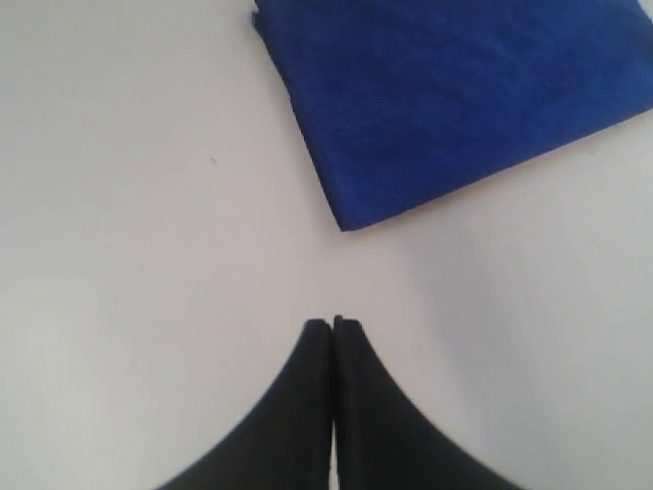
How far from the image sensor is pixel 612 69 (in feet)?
1.342

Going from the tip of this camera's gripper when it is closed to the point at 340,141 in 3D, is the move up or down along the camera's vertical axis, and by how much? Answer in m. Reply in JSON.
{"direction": "up", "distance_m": 0.091}

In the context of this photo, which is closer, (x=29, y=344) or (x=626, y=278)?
(x=29, y=344)

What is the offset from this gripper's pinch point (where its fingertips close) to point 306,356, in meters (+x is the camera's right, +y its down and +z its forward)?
(-0.005, -0.006, -0.024)

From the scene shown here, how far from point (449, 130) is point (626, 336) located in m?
0.204

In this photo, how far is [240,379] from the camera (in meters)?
0.338

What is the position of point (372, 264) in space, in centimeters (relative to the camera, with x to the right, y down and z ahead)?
(3.5, 3.1, 36.4)

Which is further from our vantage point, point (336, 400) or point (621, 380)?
point (621, 380)

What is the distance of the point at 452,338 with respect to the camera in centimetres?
36.2

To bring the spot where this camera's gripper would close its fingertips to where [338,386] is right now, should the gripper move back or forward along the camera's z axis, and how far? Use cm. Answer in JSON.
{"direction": "back", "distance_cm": 3.0}

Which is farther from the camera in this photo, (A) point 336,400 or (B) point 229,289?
(B) point 229,289

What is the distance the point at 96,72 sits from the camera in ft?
1.164

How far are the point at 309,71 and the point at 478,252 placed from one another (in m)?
0.183

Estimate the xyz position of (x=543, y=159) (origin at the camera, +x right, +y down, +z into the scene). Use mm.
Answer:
(172, -49, 399)

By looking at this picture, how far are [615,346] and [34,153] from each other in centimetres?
43.5

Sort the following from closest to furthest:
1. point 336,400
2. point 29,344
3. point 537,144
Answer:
1. point 336,400
2. point 29,344
3. point 537,144

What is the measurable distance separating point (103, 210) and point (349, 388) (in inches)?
11.81

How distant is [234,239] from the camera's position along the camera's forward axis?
352 mm

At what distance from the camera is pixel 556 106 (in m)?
0.395

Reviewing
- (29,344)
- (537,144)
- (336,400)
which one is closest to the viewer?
(336,400)

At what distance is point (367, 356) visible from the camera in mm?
96

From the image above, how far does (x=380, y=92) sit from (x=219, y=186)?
0.137 metres

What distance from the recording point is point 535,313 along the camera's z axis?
37.4 cm

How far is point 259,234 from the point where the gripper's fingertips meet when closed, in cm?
24.2

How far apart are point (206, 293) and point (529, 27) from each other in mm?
324

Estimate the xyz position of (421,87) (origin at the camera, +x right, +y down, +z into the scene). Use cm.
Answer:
(7.4, -10.2, 38.2)

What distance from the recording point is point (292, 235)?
35.9 centimetres
